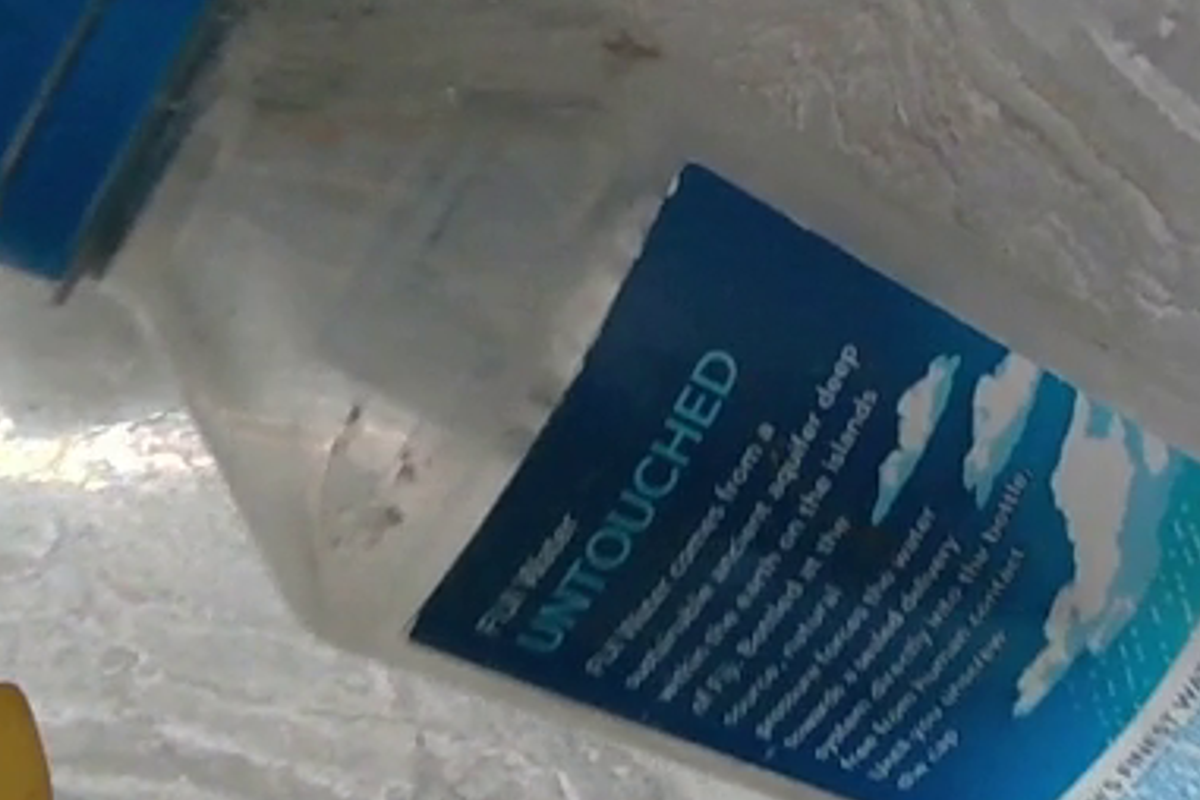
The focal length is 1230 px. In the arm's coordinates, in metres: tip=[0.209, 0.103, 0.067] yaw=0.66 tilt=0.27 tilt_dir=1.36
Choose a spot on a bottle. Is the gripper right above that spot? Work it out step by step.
Bottle: pixel (609, 417)
Spot straight below the gripper: (650, 732)
Offset right in the picture ≈ -0.004 m
Offset up in the picture ≈ 0.028 m
Picture right, in the arm's axes = (cos(yaw), sin(yaw)) = (cos(0.66), sin(0.66)) = (0.790, 0.613)
Picture up, in the arm's axes = (-sin(yaw), cos(yaw)) = (-0.613, 0.790)
Move = offset right × picture right + offset up × picture up = -0.004 × (0.790, 0.613) + 0.028 × (-0.613, 0.790) = (-0.020, 0.020) m
Target = tip + move = (0.209, 0.103) + (-0.020, 0.020) = (0.189, 0.123) m
Length of the move = √((-0.020)² + 0.020²) = 0.028 m
Lined up (within 0.02 m)? 0.028 ≥ 0.02, so no
